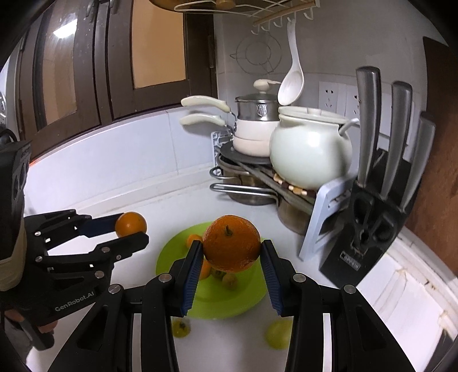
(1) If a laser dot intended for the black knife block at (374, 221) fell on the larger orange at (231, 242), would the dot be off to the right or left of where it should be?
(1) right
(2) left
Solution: (2) left
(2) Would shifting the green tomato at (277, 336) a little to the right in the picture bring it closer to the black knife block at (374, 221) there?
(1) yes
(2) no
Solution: (1) yes
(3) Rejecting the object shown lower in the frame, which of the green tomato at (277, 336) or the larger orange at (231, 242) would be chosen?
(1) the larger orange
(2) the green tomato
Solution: (1) the larger orange
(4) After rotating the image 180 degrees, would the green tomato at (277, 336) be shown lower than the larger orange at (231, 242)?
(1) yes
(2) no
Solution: (2) no
